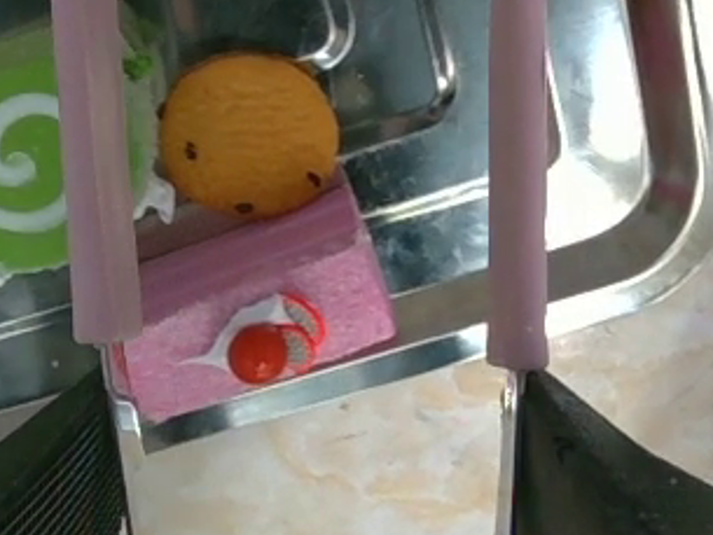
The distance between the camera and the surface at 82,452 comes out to 4.5 inches.
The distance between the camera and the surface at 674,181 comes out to 10.4 inches.
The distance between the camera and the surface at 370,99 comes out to 9.9 inches.
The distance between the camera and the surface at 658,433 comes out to 11.9 inches.
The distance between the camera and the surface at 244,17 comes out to 9.4 inches.
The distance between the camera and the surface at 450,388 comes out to 11.4 inches.
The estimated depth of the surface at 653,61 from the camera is 9.9 inches.
